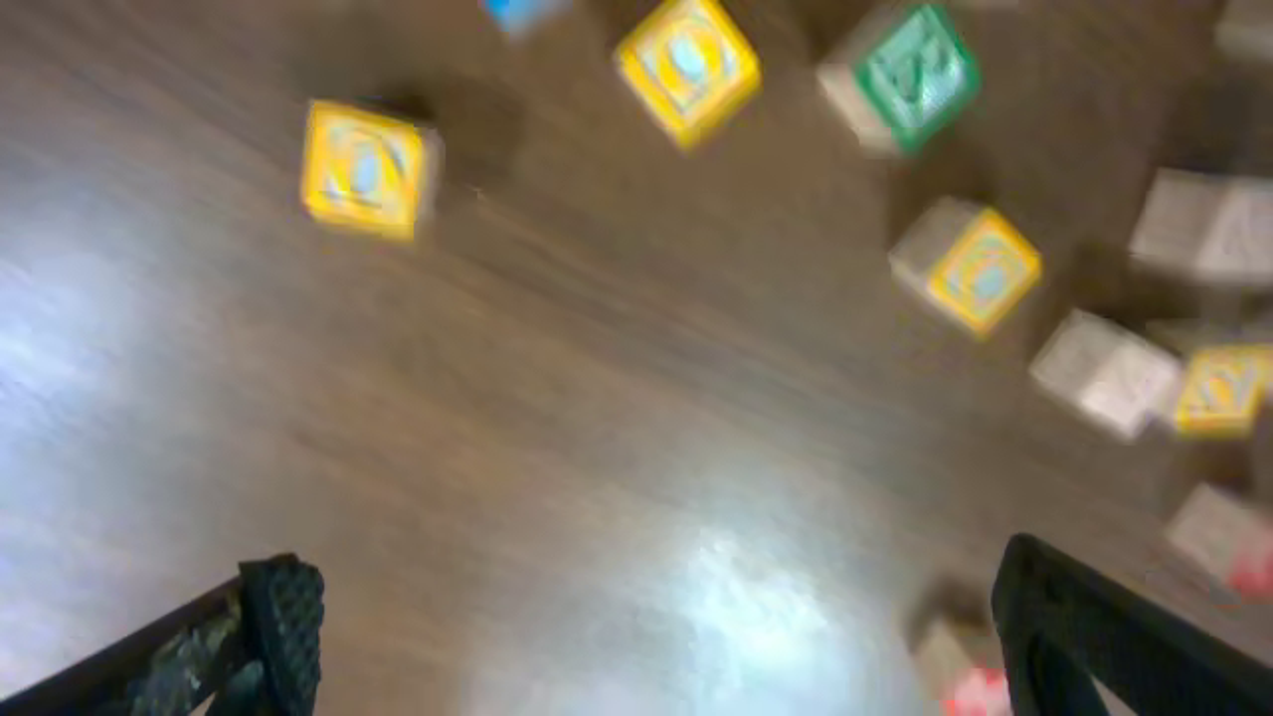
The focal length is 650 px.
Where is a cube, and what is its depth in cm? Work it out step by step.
Location: (965, 261)
Edges: (920, 221), (1013, 304)
Size in pixels = √((1013 - 920)² + (304 - 221)²) = 125 px
Actual size ≈ 4.3 cm
Depth = focal length × actual size / size in pixels = 650 × 4.3 / 125 = 22.4 cm
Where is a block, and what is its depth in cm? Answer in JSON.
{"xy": [900, 76], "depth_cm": 18.8}
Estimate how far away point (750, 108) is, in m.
0.22
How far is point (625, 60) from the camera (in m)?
0.18
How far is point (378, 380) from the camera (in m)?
0.24
